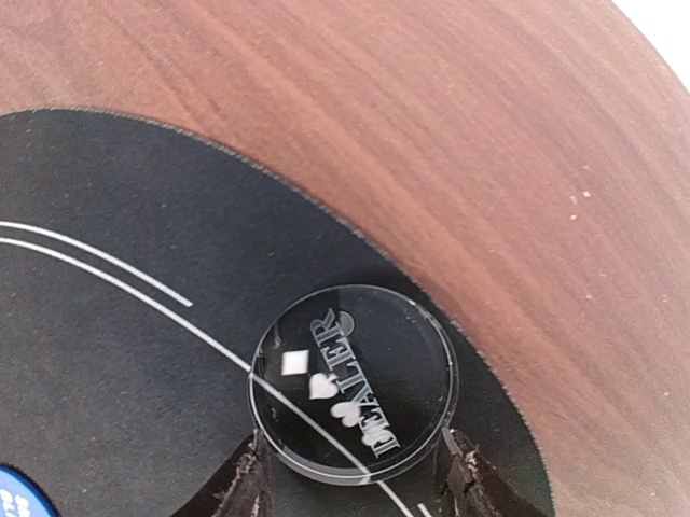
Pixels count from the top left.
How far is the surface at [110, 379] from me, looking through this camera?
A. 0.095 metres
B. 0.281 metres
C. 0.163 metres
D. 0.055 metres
A
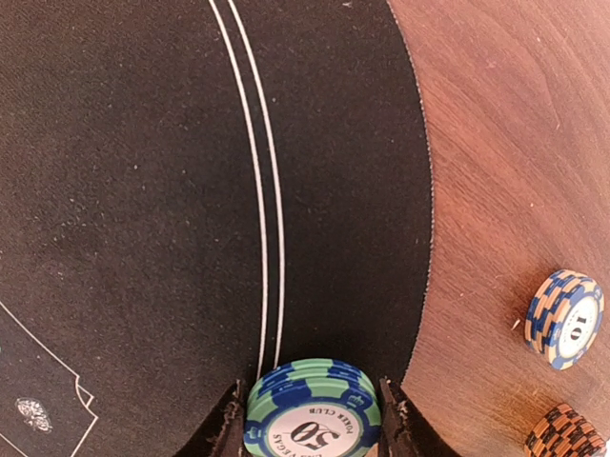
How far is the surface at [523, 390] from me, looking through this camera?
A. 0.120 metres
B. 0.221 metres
A
